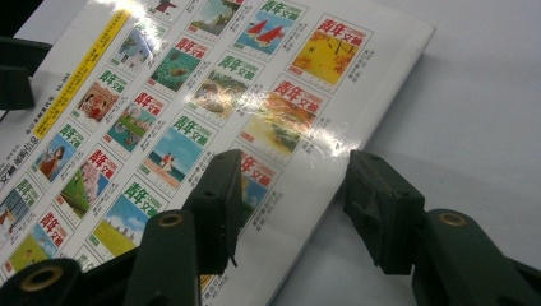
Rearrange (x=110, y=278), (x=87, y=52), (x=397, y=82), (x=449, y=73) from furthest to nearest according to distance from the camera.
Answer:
(x=87, y=52) → (x=449, y=73) → (x=397, y=82) → (x=110, y=278)

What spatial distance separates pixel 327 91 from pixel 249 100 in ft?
0.106

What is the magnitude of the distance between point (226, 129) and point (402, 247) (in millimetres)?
76

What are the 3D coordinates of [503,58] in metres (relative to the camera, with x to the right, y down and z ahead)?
(0.098, -0.040, 0.116)

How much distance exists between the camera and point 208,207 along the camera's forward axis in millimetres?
68

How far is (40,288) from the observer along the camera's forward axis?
0.049 metres

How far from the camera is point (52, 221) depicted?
13.5cm

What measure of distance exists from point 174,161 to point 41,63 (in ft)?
0.503

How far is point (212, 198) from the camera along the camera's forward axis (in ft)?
0.225

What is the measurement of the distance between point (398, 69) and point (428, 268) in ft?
0.220

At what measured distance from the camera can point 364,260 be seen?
106 millimetres

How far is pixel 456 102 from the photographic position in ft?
0.381

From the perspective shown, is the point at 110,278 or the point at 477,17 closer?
the point at 110,278

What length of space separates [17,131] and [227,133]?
14.7 centimetres

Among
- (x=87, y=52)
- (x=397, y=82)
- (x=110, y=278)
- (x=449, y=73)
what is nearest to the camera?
(x=110, y=278)

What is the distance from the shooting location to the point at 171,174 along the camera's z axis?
117 mm

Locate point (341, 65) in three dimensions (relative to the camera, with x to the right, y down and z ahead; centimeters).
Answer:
(2.7, -3.4, 10.6)

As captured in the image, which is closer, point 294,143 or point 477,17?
point 294,143

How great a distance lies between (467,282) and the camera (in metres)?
0.049

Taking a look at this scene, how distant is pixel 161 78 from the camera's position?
14.1 centimetres

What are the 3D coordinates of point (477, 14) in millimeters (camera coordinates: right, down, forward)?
(97, -65, 128)

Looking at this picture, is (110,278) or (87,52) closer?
(110,278)

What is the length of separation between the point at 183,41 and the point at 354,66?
9.1 centimetres
